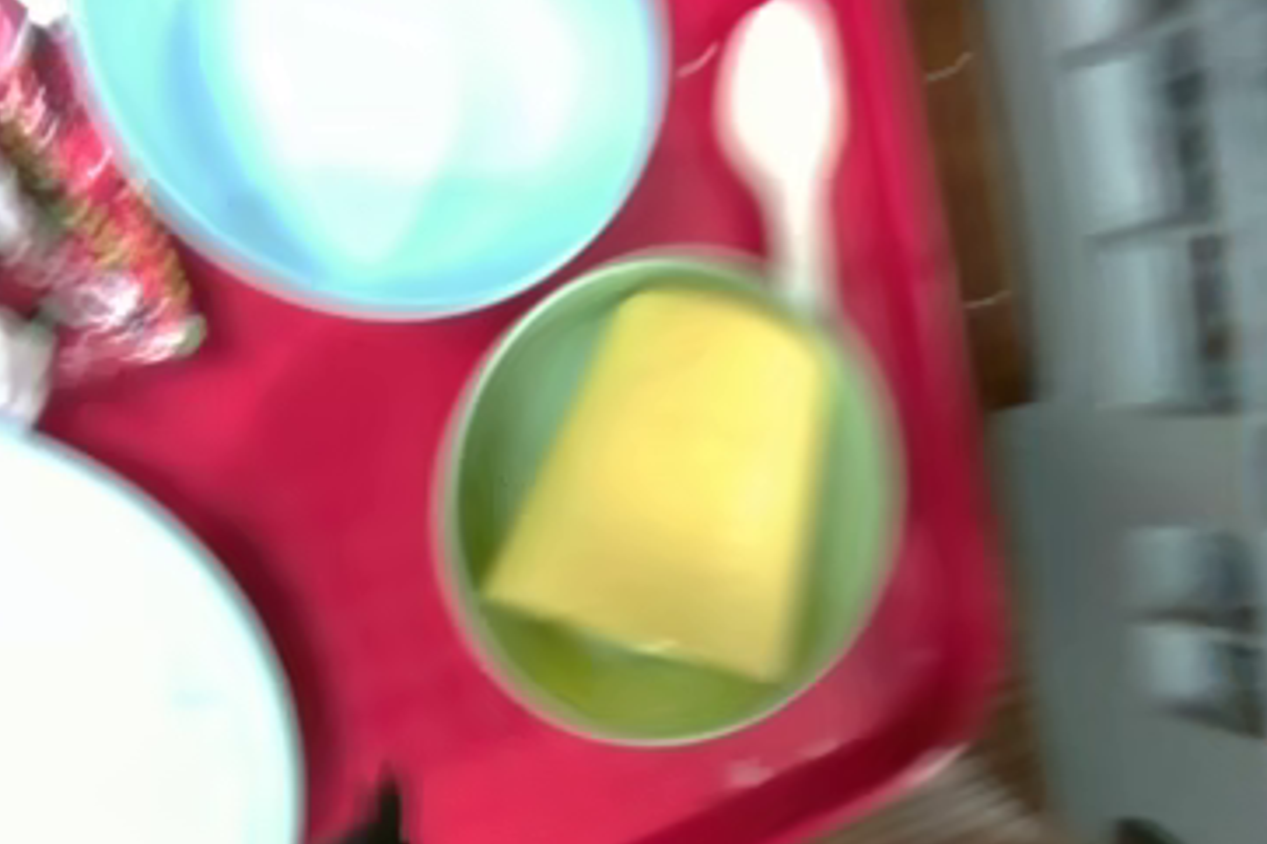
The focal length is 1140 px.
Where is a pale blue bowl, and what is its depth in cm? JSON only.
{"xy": [484, 124], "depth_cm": 28.4}
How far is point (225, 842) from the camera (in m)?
0.267
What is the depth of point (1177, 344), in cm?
31.7
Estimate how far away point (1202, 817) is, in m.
0.346
